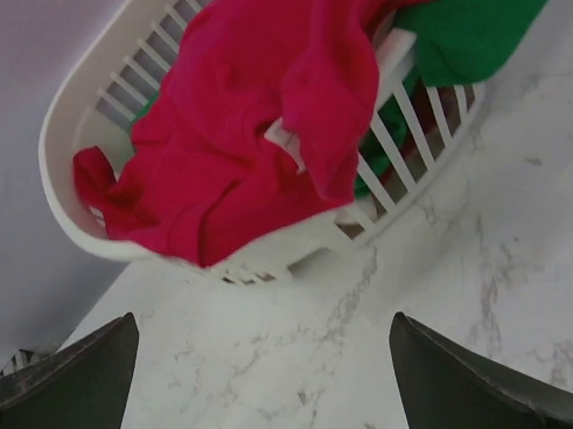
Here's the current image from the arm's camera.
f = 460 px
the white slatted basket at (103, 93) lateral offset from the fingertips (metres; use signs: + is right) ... -0.169
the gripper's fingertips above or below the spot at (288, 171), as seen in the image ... below
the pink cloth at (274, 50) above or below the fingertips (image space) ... above
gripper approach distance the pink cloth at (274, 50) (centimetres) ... 21.9
